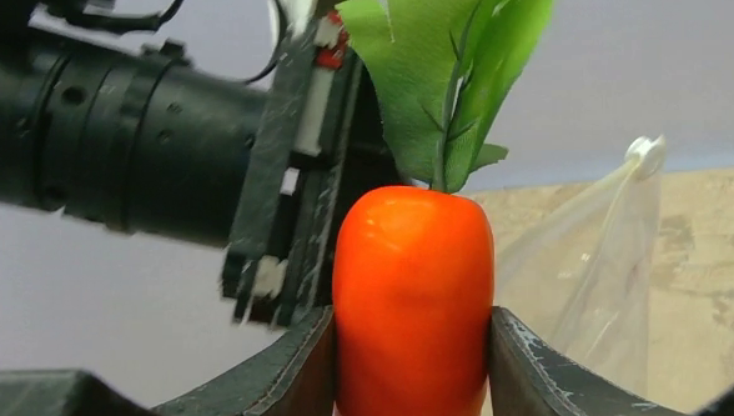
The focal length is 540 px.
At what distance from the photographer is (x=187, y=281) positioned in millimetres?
645

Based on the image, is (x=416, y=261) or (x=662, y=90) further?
(x=662, y=90)

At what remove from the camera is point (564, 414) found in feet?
0.232

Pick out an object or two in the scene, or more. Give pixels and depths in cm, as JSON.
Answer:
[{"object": "carrot", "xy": [412, 292], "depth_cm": 12.1}]

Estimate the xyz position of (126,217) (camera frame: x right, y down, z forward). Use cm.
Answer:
(-7.3, 0.3, 17.4)

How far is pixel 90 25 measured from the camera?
0.177 metres

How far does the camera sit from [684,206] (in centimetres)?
51.5

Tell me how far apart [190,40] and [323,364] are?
0.634 meters

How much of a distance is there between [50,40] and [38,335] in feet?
1.547

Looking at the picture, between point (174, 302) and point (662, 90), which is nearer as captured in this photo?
point (662, 90)

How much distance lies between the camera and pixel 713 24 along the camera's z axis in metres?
0.474

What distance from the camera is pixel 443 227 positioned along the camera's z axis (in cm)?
12.5

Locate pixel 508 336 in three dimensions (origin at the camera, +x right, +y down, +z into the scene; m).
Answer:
(0.030, 0.027, 0.114)

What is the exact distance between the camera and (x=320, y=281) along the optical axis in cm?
16.3

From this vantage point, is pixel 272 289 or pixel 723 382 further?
pixel 723 382

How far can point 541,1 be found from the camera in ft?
0.401

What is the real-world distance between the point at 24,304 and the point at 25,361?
5.3cm

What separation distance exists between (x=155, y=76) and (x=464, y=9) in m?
0.097
